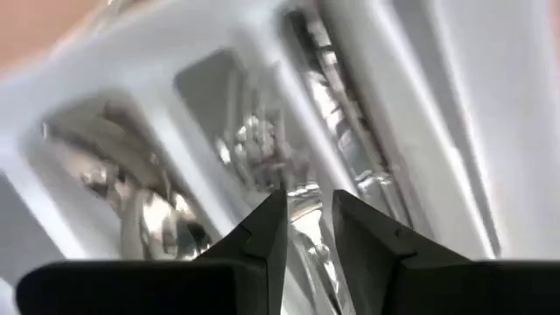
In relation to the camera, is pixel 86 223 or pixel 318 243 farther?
pixel 318 243

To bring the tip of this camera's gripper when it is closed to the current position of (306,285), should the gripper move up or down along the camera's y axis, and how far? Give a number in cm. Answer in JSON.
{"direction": "down", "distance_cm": 6.0}

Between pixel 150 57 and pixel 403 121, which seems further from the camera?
pixel 403 121

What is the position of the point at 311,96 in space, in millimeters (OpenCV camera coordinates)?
(18, -34, 159)

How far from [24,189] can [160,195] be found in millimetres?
56

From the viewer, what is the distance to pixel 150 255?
140 millimetres

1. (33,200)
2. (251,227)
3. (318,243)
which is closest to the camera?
(251,227)

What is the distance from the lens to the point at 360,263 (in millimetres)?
77

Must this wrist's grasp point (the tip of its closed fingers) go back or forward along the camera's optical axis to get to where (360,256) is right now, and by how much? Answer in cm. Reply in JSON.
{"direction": "back", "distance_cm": 3.2}

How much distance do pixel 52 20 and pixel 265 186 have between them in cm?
12.6

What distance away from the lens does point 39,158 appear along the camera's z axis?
126 mm

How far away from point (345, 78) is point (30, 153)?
6.27 inches

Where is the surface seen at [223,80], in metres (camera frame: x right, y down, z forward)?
(-0.029, -0.040, 0.147)

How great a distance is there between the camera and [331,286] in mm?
179

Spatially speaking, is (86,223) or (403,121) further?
(403,121)

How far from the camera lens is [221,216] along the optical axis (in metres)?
0.15

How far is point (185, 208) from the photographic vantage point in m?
0.14

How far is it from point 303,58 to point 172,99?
72 millimetres

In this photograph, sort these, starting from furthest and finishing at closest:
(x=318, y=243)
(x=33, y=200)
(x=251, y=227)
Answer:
(x=318, y=243) → (x=33, y=200) → (x=251, y=227)

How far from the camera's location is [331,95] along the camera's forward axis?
0.16m

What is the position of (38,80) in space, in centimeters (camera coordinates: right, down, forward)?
(-10.7, -3.4, 12.5)

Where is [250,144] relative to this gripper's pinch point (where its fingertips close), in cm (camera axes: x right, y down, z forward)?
(-2.6, -2.5, 4.4)

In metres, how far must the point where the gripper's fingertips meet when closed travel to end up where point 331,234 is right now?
0.07

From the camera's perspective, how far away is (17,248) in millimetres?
139

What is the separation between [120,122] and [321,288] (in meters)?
0.15

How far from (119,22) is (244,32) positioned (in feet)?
0.19

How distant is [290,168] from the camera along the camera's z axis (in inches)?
6.24
